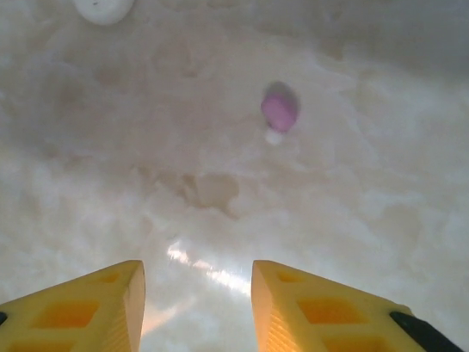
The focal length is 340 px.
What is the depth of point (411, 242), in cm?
17.0
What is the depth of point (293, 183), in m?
0.195
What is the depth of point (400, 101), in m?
0.168
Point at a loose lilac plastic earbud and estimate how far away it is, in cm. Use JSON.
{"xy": [279, 109], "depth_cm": 18.2}
